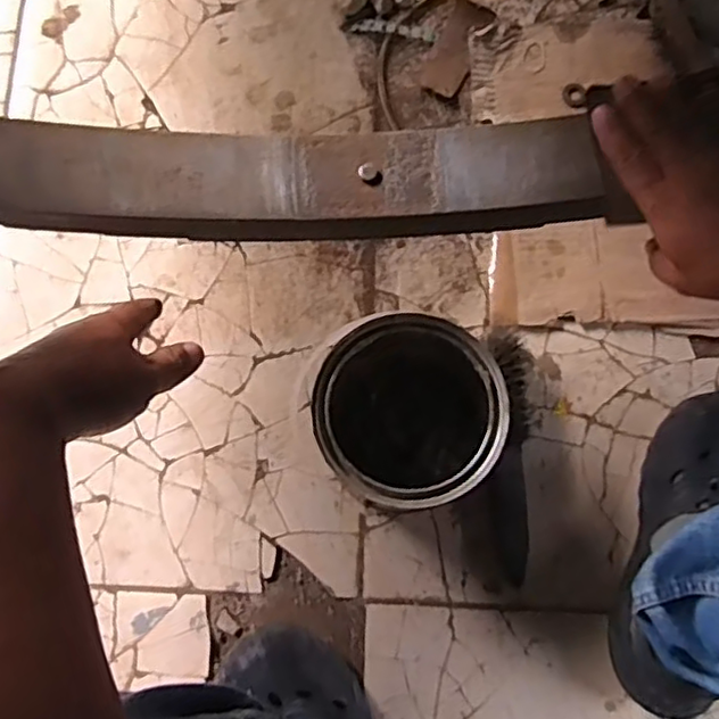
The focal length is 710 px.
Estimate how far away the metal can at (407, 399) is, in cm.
63.1
